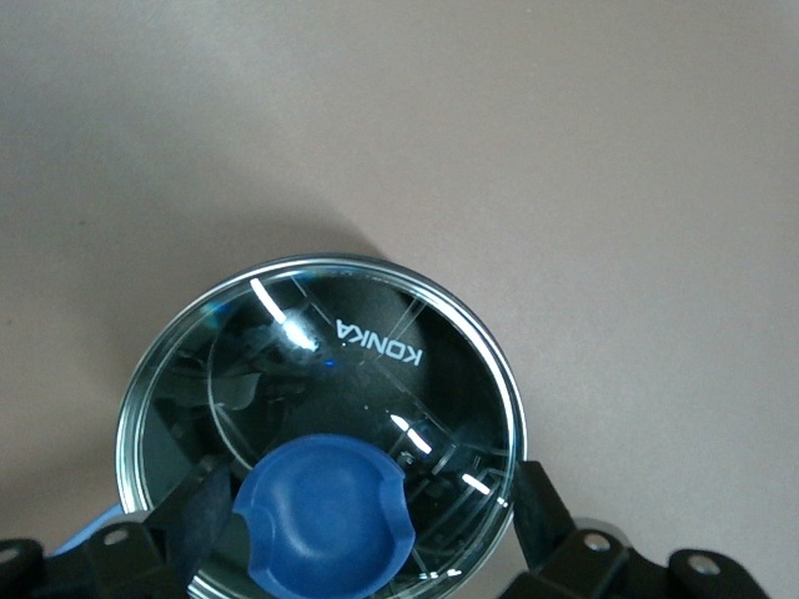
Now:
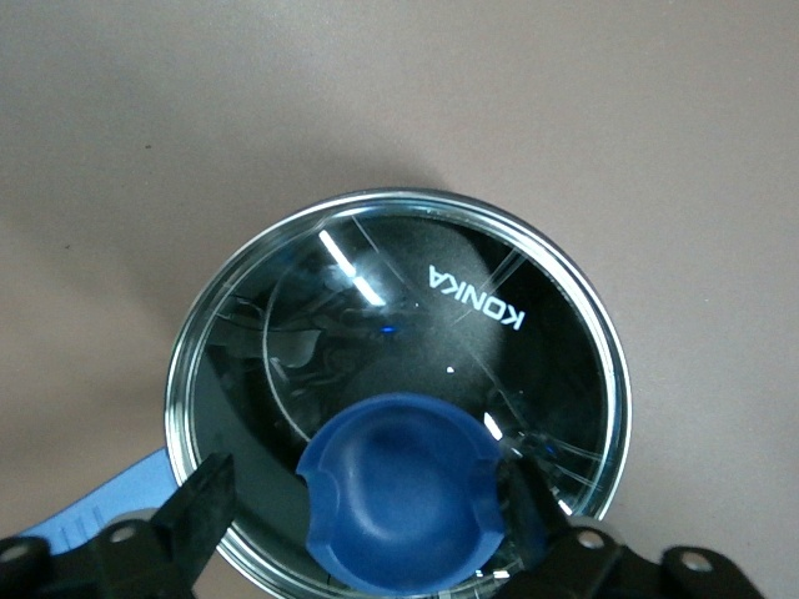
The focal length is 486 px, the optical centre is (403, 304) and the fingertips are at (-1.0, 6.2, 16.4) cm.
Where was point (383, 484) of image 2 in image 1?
[312, 512]
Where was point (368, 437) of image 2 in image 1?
[294, 474]
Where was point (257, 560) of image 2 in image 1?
[211, 592]
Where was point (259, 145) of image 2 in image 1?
[187, 213]
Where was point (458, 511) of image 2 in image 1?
[376, 527]
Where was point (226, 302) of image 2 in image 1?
[169, 358]
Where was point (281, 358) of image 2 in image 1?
[226, 403]
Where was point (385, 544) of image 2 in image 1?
[318, 563]
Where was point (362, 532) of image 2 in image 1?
[297, 554]
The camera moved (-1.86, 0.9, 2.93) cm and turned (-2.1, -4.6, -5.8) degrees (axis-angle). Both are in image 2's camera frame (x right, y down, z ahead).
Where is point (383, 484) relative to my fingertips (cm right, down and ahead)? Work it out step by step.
Same point in image 1: (312, 512)
Lens distortion: small
Corrected for the turn = (312, 512) rotated by (2.1, 4.6, 5.8) degrees = (334, 481)
Parallax in x = 334 − 383 = -49 px
Pixels from centre = 334 − 403 = -69 px
Depth = (focal length × move right − pixels from centre × move ahead) / parallax = (486 × (-1.86) − (-69) × 2.93) / (-49) = (-903.96 − (-202.17)) / (-49) = -701.79 / (-49) = 14.3 cm
Right of the camera = (x − centre x) × depth / focal length = (383 − 403) × 14.3 / 486 = -0.6 cm
Down from the camera = (y − centre y) × depth / focal length = (484 − 304) × 14.3 / 486 = 5.3 cm
From the fingertips = (right, down, depth) − fingertips = (-0.6, 5.3, 14.3) − (-1.0, 6.2, 16.4) = (0.4, -0.9, -2.1) cm
Between the fingers? maybe
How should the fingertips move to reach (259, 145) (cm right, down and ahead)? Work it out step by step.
Same point in image 1: (187, 213)
Lens distortion: small
Corrected for the turn = (187, 213) rotated by (2.1, 4.6, 5.8) degrees = (241, 179)
Parallax in y = 179 − 145 = 34 px
Pixels from centre = 179 − 304 = -125 px
Depth = (focal length × move down − pixels from centre × move ahead) / parallax = (486 × 0.9 − (-125) × 2.93) / 34 = (437.4 − (-366.25)) / 34 = 803.65 / 34 = 23.6 cm
Right of the camera = (x − centre x) × depth / focal length = (259 − 403) × 23.6 / 486 = -7.0 cm
Down from the camera = (y − centre y) × depth / focal length = (145 − 304) × 23.6 / 486 = -7.7 cm
From the fingertips = (right, down, depth) − fingertips = (-7.0, -7.7, 23.6) − (-1.0, 6.2, 16.4) = (-6.0, -13.9, 7.2) cm
Between the fingers? no
